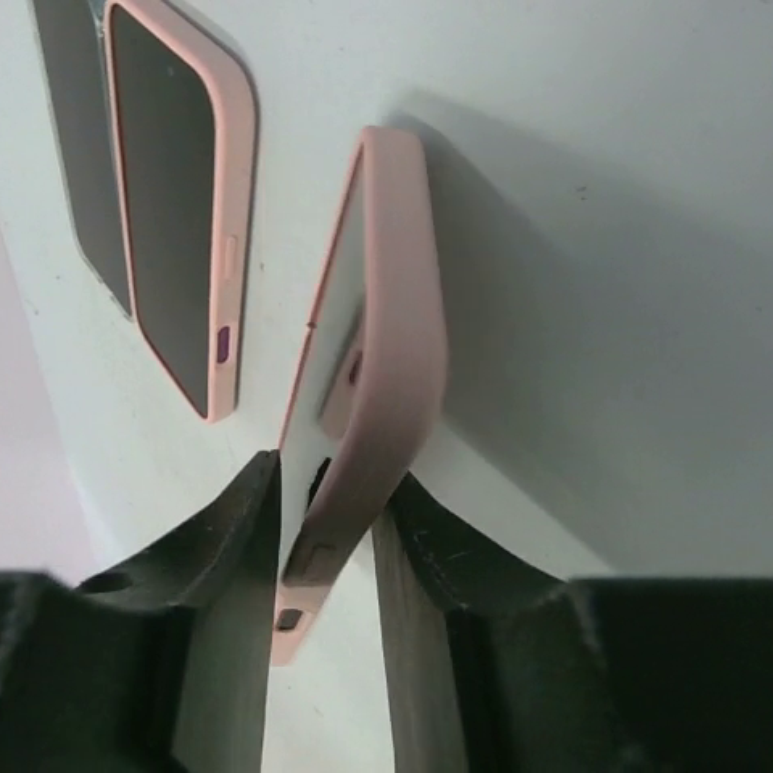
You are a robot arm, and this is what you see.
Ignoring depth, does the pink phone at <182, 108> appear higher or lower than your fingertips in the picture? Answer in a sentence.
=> The pink phone at <182, 108> is higher in the picture.
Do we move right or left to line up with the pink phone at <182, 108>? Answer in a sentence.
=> I'd say left.
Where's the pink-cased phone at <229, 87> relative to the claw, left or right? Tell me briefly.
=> My answer: left.
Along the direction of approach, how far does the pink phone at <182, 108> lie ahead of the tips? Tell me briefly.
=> Around 101 mm to go.
